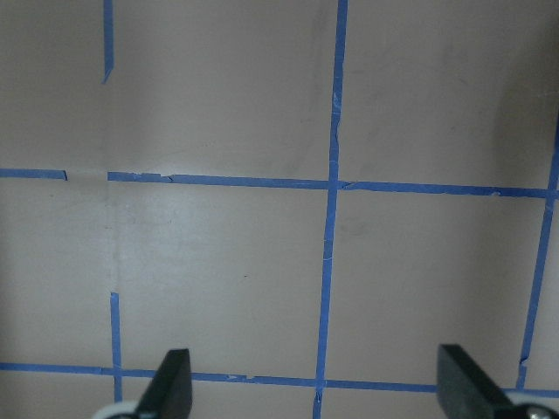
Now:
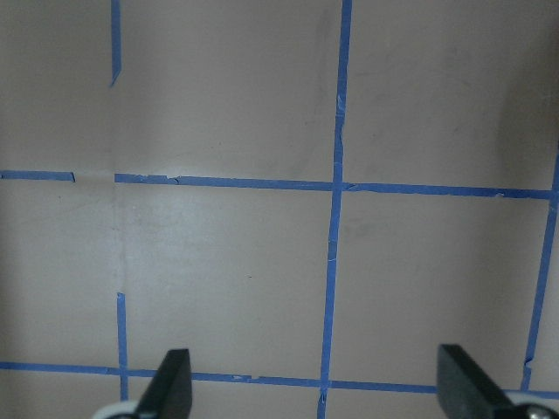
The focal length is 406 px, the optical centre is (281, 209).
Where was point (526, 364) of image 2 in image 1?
[521, 363]
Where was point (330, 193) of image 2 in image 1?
[326, 191]
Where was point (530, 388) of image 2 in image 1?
[526, 387]
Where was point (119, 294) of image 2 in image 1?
[112, 294]
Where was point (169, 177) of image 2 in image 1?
[162, 175]
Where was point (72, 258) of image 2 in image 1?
[64, 258]
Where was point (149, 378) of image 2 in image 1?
[145, 378]
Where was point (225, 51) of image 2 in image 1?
[220, 47]
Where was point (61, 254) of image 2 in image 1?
[54, 253]
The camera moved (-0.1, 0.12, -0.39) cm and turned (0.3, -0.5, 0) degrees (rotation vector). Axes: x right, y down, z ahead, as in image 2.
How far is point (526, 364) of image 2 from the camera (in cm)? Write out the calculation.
In image 1: (521, 363)
Lens distortion: small
Without the rotation = (521, 363) rotated by (-0.3, 0.5, 0) degrees = (526, 366)
Disparity in y = 366 - 364 = 2 px, too small to triangulate
Depth ≈ 47.9 cm
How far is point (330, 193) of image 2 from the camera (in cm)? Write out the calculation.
In image 1: (326, 191)
Lens distortion: small
Without the rotation = (326, 191) rotated by (-0.3, 0.5, 0) degrees = (330, 193)
Disparity in x = 330 - 330 = 0 px, too small to triangulate
Depth ≈ 45.3 cm
